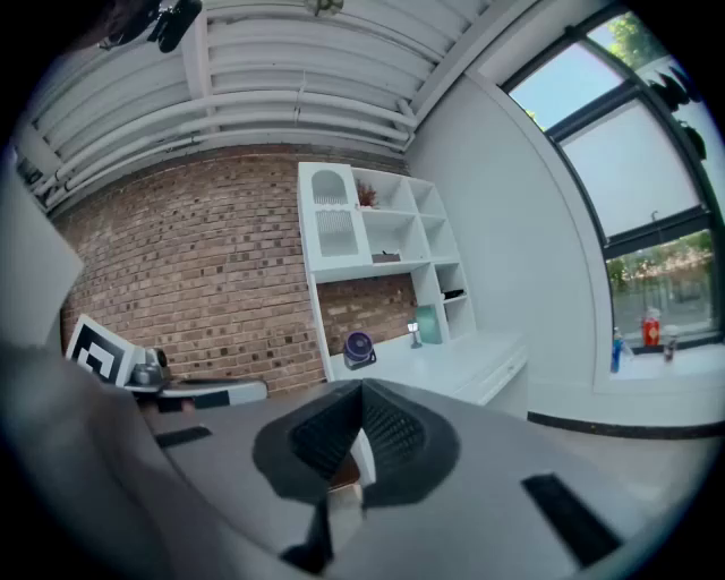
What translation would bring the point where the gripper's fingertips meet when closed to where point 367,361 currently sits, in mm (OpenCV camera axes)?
(32, 325, 779)

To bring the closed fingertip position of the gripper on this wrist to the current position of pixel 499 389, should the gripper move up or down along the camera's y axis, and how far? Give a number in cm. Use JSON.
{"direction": "down", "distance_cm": 35.9}

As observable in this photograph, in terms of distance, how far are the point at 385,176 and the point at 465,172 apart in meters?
0.612

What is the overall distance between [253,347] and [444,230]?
1.458 m

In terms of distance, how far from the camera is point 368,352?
0.862 m

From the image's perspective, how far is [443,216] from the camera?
1133 mm

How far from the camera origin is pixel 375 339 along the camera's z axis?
1.103m

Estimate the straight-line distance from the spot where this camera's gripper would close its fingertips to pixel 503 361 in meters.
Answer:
0.821

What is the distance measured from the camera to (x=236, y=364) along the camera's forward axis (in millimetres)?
781

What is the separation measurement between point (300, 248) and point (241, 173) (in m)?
0.766

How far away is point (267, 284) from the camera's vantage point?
91.8 centimetres

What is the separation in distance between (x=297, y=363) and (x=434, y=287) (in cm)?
91.9

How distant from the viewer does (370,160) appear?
1399 millimetres

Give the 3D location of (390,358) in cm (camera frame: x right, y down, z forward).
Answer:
(15.4, 37.8, 92.9)

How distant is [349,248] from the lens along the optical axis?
2.646ft

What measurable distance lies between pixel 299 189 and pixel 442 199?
109.5cm

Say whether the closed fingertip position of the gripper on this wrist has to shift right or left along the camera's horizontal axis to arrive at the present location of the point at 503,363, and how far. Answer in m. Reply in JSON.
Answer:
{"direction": "right", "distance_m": 0.614}

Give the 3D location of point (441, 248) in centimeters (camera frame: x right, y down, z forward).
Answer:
(58.2, -32.2, 119.3)

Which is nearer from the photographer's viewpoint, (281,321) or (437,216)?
(281,321)

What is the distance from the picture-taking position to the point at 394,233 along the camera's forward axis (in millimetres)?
1214

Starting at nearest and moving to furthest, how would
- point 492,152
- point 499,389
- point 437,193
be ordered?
point 499,389
point 492,152
point 437,193

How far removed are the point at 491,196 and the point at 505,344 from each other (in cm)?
92.1

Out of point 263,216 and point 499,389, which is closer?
point 499,389

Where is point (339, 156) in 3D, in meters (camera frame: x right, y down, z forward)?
(-0.209, -1.189, 1.274)

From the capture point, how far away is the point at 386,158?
149.0 cm

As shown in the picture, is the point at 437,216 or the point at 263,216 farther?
the point at 437,216

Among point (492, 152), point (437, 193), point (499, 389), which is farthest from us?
point (437, 193)
